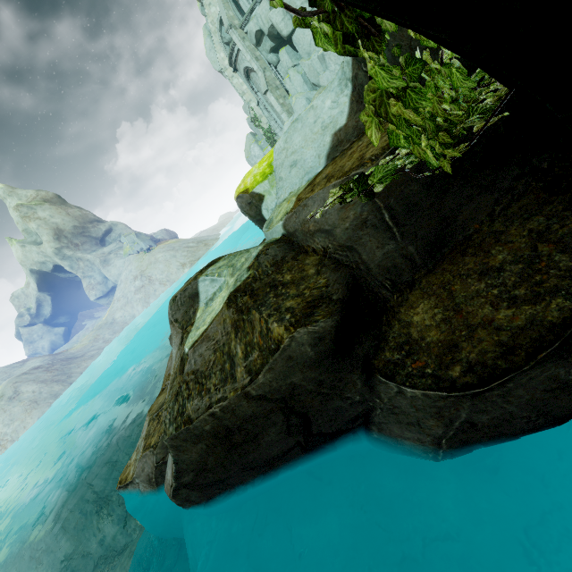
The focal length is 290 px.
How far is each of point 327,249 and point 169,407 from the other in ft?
8.69

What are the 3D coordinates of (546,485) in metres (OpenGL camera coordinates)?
(1.97, -1.51, -2.17)

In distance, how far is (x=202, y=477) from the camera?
347 centimetres

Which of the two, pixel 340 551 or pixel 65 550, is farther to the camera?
pixel 65 550

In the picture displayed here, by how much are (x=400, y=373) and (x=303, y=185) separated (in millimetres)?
3444

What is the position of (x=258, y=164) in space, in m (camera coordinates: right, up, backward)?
(-0.71, 3.16, -7.47)

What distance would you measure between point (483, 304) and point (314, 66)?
32091 millimetres

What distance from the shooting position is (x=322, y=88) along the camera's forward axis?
23844 mm

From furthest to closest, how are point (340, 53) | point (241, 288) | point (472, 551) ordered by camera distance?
point (241, 288) → point (472, 551) → point (340, 53)

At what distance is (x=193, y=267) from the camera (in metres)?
43.8

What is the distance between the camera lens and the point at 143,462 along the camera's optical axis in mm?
4867

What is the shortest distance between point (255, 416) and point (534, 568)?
231 centimetres

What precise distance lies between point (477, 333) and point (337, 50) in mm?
2053

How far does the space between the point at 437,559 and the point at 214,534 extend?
2958 mm

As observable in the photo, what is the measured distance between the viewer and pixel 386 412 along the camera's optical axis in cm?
259

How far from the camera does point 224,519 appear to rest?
3959mm

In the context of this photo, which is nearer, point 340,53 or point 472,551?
point 340,53

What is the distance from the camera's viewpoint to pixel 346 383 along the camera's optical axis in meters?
2.71

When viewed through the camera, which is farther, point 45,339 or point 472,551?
point 45,339

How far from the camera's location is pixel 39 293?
59094 millimetres

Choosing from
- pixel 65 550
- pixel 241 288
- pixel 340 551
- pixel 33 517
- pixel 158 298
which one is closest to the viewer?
pixel 340 551

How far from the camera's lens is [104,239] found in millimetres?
57594

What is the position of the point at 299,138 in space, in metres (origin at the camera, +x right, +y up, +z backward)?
(0.22, 2.33, -4.53)
